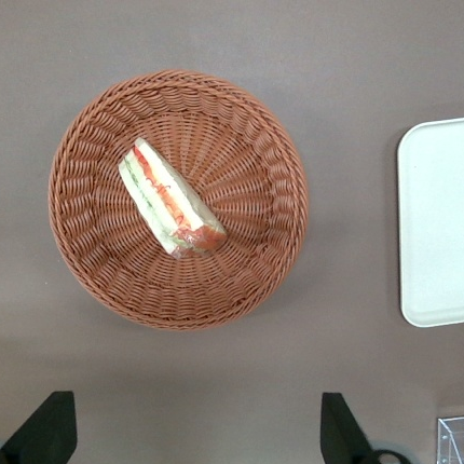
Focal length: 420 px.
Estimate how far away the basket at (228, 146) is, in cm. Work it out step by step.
Actual size: about 29.0 cm
Edge pixels: (178, 70), (178, 329)
Size in the image = 329 - 70 = 259 px
Depth = focal length * actual size / size in the image = 420 * 29.0 / 259 = 47.0 cm
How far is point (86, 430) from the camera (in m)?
0.608
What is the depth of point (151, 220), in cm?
42.9
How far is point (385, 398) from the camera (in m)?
0.602
